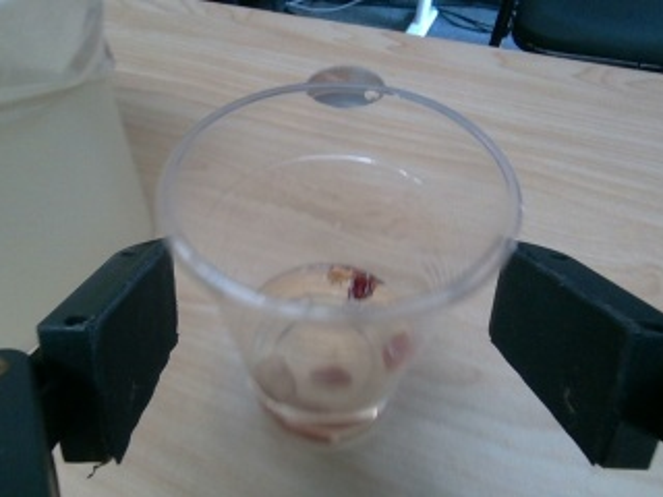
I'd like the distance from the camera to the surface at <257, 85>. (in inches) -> Estimated at 11.2 inches.
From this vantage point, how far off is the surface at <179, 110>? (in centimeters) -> Depth: 26.5 centimeters.
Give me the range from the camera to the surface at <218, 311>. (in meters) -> It's roughly 0.175 meters from the lens.
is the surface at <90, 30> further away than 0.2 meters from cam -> Nope
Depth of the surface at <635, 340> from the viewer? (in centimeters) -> I'd say 7.1 centimeters.
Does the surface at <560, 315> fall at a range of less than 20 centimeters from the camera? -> Yep
